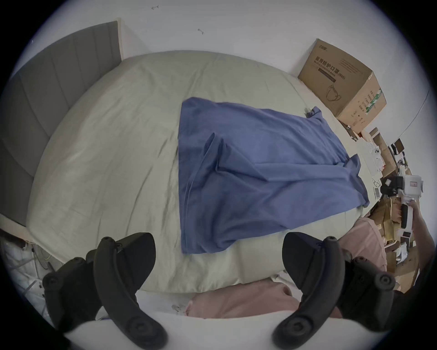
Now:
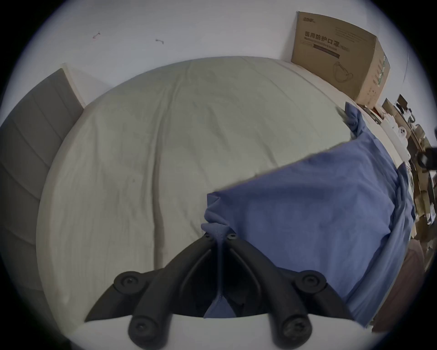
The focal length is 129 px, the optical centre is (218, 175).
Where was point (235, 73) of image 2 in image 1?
[244, 71]
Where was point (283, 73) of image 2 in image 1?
[279, 80]
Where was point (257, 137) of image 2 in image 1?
[239, 97]
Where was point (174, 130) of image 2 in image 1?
[203, 85]
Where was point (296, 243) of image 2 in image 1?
[243, 126]
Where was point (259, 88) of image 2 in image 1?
[253, 82]
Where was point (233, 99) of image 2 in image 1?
[235, 82]
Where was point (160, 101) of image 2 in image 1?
[196, 72]
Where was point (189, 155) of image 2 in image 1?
[208, 94]
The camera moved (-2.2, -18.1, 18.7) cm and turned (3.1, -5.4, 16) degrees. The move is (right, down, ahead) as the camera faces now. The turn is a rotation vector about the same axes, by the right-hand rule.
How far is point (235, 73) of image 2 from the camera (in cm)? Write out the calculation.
Match in image 1: (244, 71)
Lens distortion: too large to triangulate
Depth ≈ 33.0 cm
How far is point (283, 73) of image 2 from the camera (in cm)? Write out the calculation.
Match in image 1: (279, 80)
Lens distortion: too large to triangulate
Depth ≈ 37.8 cm
